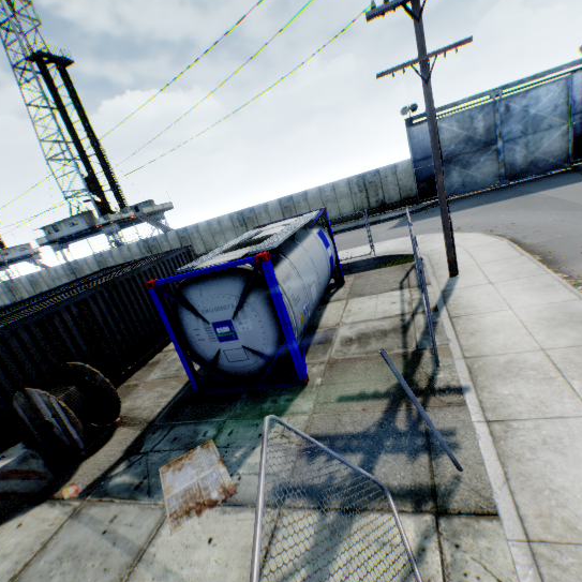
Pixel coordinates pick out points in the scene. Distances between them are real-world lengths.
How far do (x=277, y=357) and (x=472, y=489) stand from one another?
4302 millimetres

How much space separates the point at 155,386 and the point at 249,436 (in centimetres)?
449

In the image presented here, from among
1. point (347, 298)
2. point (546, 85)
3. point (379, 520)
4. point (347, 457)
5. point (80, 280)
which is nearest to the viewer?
point (379, 520)

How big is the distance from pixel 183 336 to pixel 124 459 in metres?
2.81

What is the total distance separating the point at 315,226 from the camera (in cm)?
1214

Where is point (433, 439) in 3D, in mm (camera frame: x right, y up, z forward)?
(2147, -2256, 5036)

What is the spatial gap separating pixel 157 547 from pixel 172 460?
5.86 feet

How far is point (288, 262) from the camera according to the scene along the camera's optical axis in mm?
8511

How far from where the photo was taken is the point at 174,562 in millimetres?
4340

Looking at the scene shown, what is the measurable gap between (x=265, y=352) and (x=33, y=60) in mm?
51573

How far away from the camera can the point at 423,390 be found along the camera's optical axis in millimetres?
6164

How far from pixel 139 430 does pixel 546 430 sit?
7.73 meters

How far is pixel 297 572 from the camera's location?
3.78 metres

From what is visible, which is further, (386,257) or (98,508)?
(386,257)

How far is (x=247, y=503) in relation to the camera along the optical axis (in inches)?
193

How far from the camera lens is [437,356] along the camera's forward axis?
21.7ft

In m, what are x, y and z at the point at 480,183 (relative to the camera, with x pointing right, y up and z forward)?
(13.97, 7.82, 25.74)

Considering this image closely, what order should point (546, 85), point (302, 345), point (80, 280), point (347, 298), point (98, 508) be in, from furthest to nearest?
point (546, 85) → point (80, 280) → point (347, 298) → point (302, 345) → point (98, 508)

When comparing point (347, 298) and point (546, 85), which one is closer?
point (347, 298)

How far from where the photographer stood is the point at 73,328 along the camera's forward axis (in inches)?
372

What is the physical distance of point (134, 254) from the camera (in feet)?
118

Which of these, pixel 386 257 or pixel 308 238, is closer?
pixel 308 238

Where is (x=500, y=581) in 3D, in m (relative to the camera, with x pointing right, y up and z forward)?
(2.04, -2.84, 3.17)
